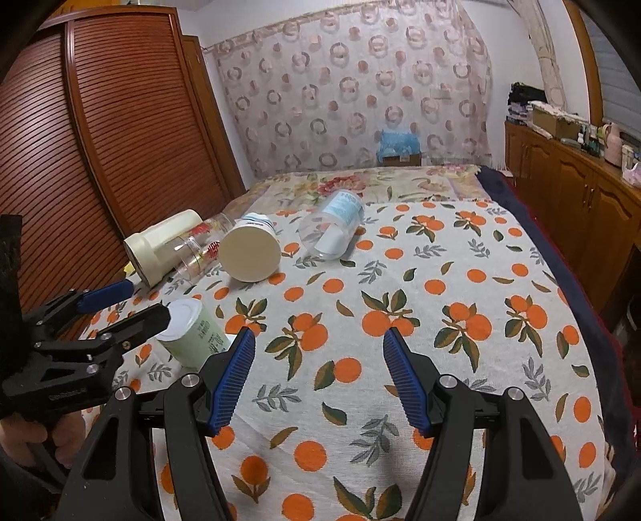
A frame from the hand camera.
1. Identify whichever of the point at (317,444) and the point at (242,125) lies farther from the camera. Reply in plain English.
The point at (242,125) is farther.
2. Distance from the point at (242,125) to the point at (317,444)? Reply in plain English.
About 249 centimetres apart.
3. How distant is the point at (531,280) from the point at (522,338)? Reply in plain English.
It comes to 8 centimetres.
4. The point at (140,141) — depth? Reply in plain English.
Estimated at 77 centimetres.
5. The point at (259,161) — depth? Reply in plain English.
It's roughly 221 centimetres from the lens.
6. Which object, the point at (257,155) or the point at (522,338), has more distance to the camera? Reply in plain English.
My answer is the point at (257,155).
